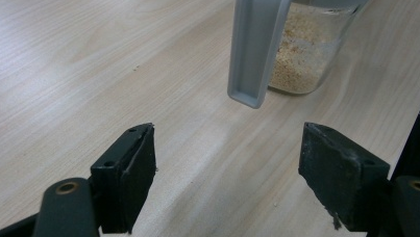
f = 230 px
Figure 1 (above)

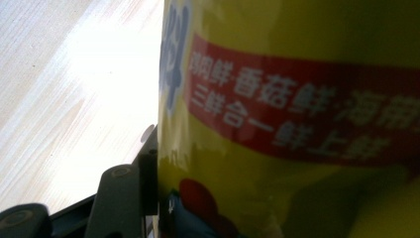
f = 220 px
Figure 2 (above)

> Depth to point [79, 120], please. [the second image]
26.9 cm
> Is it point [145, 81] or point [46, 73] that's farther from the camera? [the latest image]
point [145, 81]
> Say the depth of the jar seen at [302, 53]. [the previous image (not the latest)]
13.8 cm
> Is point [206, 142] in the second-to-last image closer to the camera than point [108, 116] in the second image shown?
yes
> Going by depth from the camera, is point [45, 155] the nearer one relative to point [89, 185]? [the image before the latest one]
no
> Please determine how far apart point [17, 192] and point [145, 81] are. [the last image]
22.2 cm
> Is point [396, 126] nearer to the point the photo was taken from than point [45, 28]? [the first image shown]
yes
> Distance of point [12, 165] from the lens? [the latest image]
21.1 cm
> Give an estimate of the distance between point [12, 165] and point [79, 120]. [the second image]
7.9 cm
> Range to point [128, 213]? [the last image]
6.3 cm
